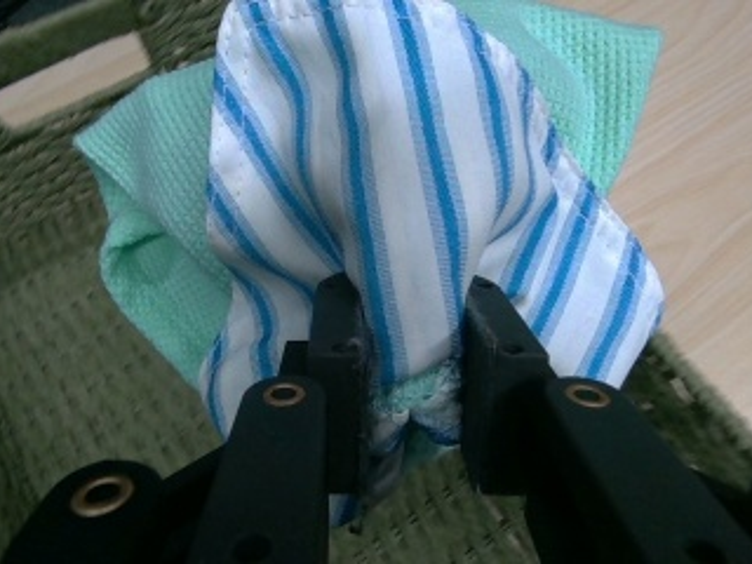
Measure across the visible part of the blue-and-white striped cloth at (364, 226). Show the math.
Actual size ≈ 9.8 cm
Opposite edges: (207, 220), (632, 238)
Size in the image = sqrt((632 - 207)^2 + (238 - 220)^2) = 425 px
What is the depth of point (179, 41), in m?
0.273
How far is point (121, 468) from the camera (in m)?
0.061
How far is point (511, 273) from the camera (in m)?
0.114
